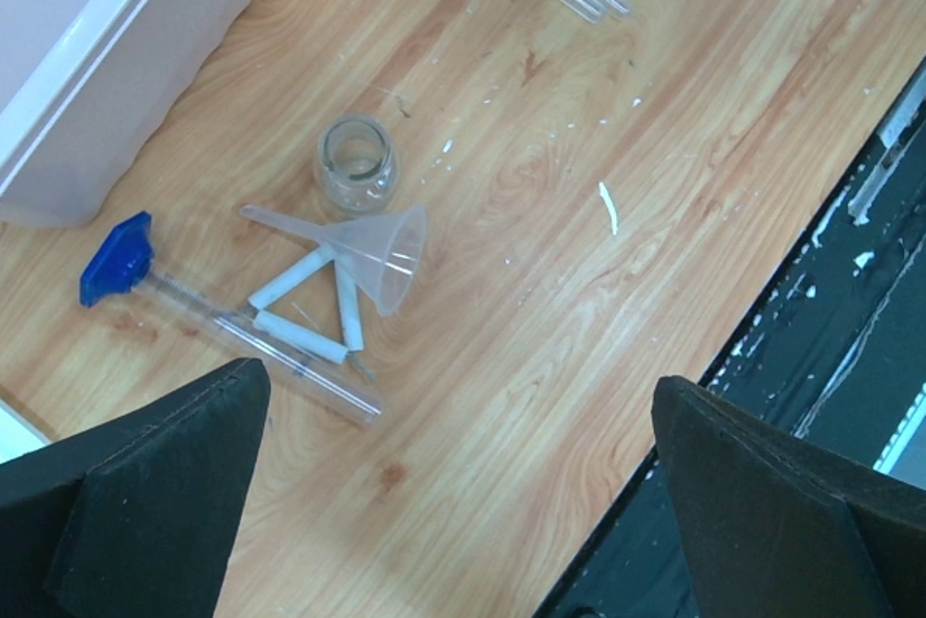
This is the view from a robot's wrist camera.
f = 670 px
Q1. If the gripper drifted off the blue cap at (115, 270) and ended up over the funnel, which way did it drift, left or right?
A. left
B. right
A1. B

Q2. In a horizontally flipped copy of this photo, is the funnel to the right or left of the blue cap at (115, 270)?
A. right
B. left
A2. B

